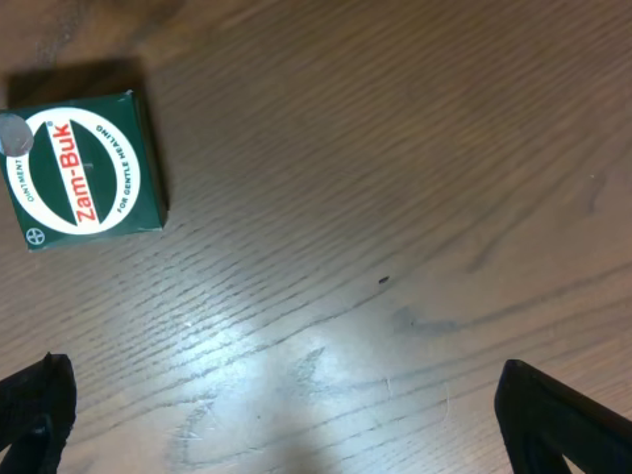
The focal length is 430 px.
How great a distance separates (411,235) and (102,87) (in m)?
0.178

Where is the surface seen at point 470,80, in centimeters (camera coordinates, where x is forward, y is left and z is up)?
(22.5, -7.9, 8.0)

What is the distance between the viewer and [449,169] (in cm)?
23.9

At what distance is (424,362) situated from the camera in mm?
282

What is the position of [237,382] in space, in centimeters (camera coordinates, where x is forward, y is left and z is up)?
(26.0, 4.8, -8.9)

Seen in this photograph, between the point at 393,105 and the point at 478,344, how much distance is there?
0.164 metres

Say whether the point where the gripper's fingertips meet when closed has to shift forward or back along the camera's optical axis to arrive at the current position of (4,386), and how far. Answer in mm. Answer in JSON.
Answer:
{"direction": "back", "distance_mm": 24}

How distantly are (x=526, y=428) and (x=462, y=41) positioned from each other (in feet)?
0.625

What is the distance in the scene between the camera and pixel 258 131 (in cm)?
21.2

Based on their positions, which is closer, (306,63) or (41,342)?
(306,63)

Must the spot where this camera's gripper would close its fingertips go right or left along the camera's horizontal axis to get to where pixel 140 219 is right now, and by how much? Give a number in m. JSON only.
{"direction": "left", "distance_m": 0.072}

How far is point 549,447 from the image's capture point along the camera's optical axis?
84 mm

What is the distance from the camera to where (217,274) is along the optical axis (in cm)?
23.4

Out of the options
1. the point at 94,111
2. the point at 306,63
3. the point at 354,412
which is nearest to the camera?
the point at 94,111

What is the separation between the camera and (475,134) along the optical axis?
0.236 metres

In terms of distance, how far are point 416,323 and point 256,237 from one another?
0.115 m

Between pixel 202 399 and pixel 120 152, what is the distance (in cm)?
16.0

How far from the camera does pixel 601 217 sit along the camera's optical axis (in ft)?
0.884

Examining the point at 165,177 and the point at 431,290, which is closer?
the point at 165,177

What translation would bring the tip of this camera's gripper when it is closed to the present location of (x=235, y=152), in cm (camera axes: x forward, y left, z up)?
(11.9, 3.4, 7.7)

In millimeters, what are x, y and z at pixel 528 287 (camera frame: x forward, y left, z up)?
(277, -132, -32)

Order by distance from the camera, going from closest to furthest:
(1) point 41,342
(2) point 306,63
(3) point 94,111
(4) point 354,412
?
(3) point 94,111 → (2) point 306,63 → (1) point 41,342 → (4) point 354,412

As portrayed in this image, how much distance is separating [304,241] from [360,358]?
88 mm

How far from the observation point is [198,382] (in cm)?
25.4

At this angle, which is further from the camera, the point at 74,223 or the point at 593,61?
the point at 593,61

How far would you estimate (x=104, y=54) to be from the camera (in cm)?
18.8

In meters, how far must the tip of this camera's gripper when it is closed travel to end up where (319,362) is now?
0.177
